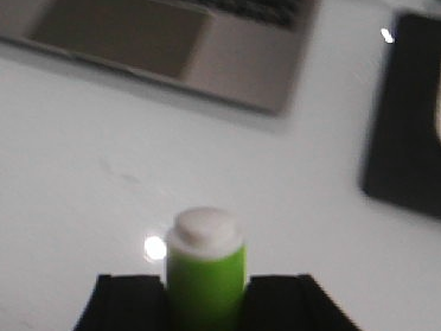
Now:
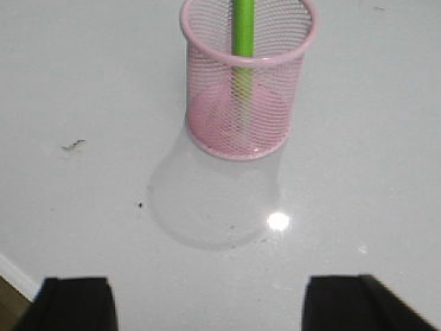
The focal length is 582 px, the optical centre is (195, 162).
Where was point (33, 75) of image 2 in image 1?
out of view
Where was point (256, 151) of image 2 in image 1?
out of view
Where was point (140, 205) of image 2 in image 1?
out of view
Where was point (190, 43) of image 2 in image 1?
out of view
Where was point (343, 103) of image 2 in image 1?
out of view
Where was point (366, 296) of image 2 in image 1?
on the gripper
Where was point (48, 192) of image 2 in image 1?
out of view
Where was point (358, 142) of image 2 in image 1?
out of view
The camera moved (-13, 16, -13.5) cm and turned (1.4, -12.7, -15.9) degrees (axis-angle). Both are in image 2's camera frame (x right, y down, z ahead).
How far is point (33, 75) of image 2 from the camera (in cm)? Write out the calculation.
In image 1: out of view, so can't triangulate
Estimated depth ≈ 48.5 cm
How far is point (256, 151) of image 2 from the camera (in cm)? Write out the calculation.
In image 1: out of view, so can't triangulate
Estimated depth ≈ 42.6 cm
